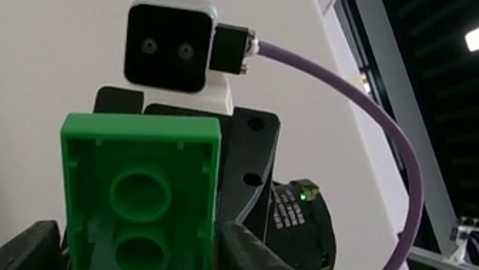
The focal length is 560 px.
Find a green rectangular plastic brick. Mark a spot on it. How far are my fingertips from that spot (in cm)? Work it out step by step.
Where the fingertips would meet: pixel (144, 231), depth: about 14.9 cm
Green rectangular plastic brick: pixel (140, 173), depth: about 11.4 cm
Ahead = object depth - fingertip depth = 11.4 - 14.9 = -3.5 cm
Right of the fingertips: about 0.0 cm
Down from the fingertips: about -1.6 cm
Total distance = sqrt(ahead^2 + right^2 + down^2) = sqrt((-3.5)^2 + 0.0^2 + (-1.6)^2) = 3.8 cm
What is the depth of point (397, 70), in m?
3.577
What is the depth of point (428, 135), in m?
3.573
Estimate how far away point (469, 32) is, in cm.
286.5
